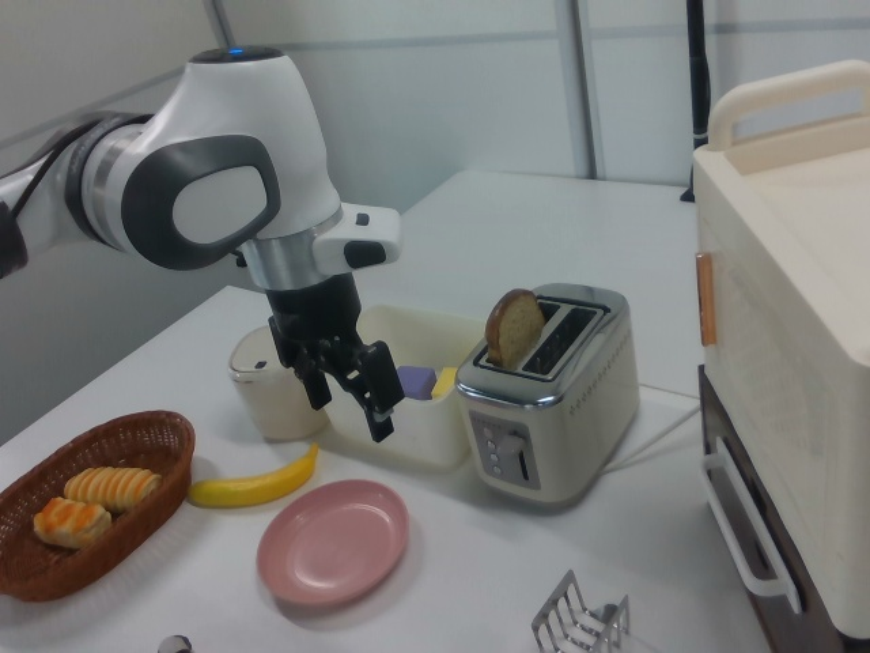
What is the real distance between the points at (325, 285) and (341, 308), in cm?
2.4
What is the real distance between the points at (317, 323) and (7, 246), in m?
0.234
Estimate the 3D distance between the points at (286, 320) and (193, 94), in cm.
19.8
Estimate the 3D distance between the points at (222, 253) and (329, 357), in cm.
16.0
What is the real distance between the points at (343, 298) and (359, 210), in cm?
7.4
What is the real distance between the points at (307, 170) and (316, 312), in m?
0.119
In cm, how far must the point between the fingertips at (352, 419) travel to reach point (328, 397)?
4.4
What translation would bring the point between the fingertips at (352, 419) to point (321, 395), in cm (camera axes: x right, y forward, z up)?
-3.3, 2.3, 2.1
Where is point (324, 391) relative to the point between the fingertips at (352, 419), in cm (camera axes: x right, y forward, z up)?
-3.0, 2.4, 2.5
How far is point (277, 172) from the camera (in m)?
0.604
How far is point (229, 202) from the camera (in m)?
0.567
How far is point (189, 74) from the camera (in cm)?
58.3
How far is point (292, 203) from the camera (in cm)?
62.4
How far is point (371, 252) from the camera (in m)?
0.652
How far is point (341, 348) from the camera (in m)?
0.700
